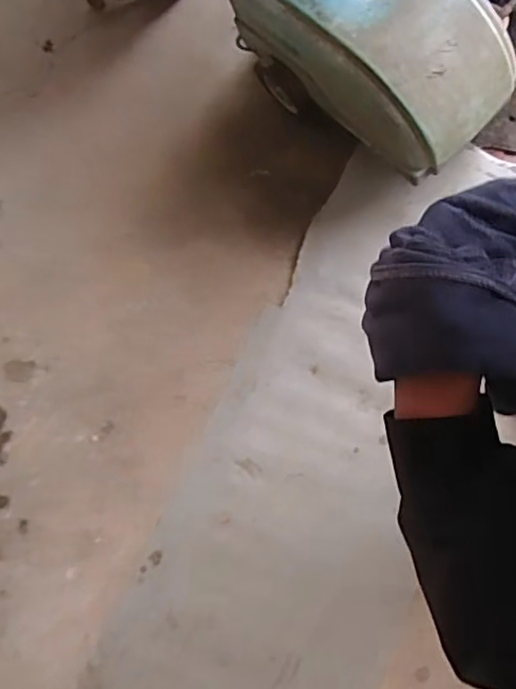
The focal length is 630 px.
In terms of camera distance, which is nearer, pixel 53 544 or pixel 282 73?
pixel 282 73

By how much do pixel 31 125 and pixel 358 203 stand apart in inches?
38.98

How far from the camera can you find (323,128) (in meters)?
1.520

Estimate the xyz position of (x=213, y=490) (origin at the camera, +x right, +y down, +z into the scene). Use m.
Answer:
(-0.088, 0.328, 1.593)

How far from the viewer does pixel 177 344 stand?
1694mm

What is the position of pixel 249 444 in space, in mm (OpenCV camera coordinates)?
(-5, 228, 1591)

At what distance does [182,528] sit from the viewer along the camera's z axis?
1.605 metres

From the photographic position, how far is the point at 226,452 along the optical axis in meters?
1.603

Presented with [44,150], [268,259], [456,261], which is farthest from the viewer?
[44,150]

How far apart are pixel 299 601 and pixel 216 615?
0.191 metres

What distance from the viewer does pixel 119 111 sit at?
189.5 cm

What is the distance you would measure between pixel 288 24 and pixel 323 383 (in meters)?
0.837

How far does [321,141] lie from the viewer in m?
1.541

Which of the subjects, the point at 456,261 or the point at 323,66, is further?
the point at 323,66

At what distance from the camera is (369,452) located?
4.978 feet

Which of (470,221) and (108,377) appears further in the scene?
(108,377)

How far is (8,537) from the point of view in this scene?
5.680 feet

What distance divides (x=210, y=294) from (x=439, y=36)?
85.6 centimetres

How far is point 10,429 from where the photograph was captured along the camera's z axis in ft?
5.809

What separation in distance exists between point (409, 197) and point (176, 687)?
4.045 ft

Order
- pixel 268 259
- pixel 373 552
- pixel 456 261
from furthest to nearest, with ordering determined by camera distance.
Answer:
1. pixel 268 259
2. pixel 373 552
3. pixel 456 261

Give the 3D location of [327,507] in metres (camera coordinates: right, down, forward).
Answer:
(0.173, 0.365, 1.517)

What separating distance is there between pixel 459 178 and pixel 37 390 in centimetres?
119.3
